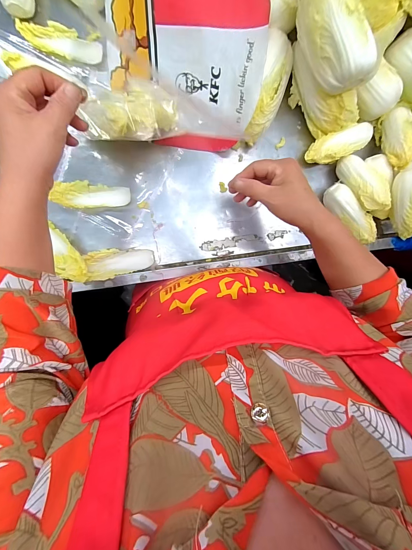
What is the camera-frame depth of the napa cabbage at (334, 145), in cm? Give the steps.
Edge pixels: (304, 159), (373, 130)
Physical size across the line of sight: about 13.4 cm
Size in the image = sqrt((373 - 304)^2 + (159 - 130)^2) = 75 px
Focal length: about 250 px
Distance = focal length * physical size / size in the image = 250 * 13.4 / 75 = 44.7 cm
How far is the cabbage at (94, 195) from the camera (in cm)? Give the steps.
Edge pixels: (49, 195), (130, 194)
Physical size across the line of sight: about 14.1 cm
Size in the image = sqrt((130 - 49)^2 + (195 - 194)^2) = 81 px
Distance = focal length * physical size / size in the image = 250 * 14.1 / 81 = 43.5 cm
